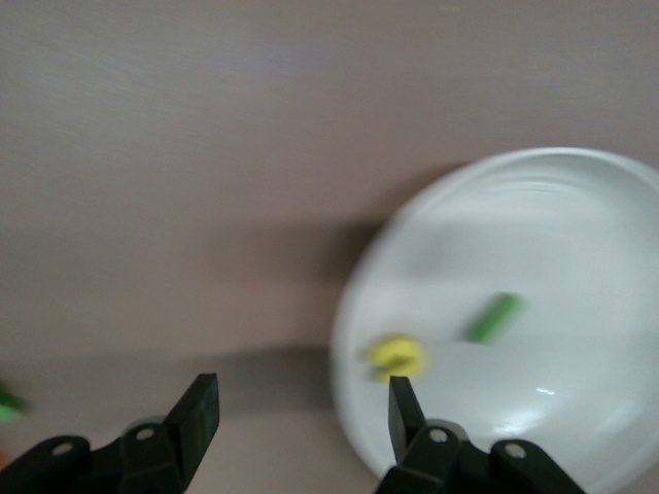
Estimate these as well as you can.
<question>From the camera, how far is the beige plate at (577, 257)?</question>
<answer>0.210 metres.</answer>
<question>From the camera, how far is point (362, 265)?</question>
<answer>0.204 metres.</answer>
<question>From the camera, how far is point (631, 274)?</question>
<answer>0.213 metres.</answer>
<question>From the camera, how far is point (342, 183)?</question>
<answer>0.194 metres.</answer>
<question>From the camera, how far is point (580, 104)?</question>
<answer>0.198 metres.</answer>
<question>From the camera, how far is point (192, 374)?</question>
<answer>0.207 metres.</answer>
